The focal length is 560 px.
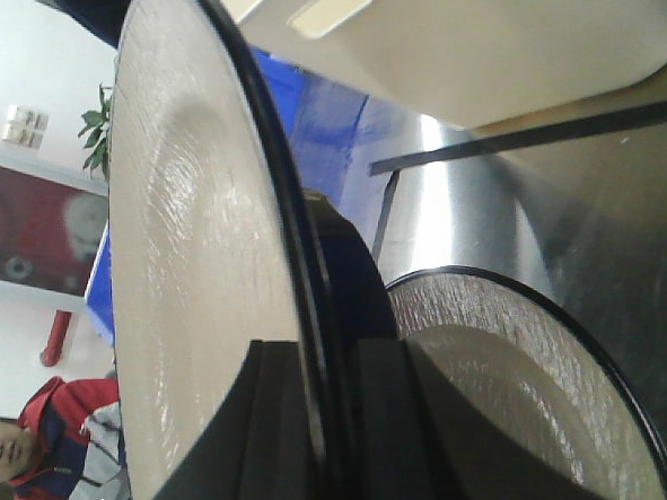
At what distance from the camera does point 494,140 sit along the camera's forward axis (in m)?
0.441

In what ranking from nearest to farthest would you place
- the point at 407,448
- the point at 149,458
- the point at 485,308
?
the point at 407,448 < the point at 149,458 < the point at 485,308

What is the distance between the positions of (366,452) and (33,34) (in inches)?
113.47

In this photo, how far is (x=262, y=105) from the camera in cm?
10.4

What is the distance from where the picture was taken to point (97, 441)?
4.152ft

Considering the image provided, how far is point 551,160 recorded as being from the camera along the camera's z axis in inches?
15.19

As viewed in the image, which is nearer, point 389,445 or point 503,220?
point 389,445

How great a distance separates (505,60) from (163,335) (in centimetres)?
25.8

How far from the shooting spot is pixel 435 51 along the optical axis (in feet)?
1.144

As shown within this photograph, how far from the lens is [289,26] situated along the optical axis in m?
0.349

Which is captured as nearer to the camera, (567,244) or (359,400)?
(359,400)

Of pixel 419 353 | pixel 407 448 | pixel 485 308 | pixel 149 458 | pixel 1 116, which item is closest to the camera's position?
pixel 407 448

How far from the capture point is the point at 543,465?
74 millimetres

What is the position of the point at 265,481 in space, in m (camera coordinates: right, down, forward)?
(-0.009, 0.032, 0.079)

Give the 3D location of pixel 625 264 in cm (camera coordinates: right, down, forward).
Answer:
(16.3, 0.8, 31.6)

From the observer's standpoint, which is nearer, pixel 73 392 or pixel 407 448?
pixel 407 448

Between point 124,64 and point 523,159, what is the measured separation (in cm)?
29.2

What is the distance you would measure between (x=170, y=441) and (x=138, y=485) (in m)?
0.024

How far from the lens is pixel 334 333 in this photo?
0.092m

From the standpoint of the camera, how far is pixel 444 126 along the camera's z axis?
0.510 m

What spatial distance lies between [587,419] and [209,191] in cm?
20.7

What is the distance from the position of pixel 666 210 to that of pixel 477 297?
0.110 metres

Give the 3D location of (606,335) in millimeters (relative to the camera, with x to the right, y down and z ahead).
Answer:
(147, 46, 307)
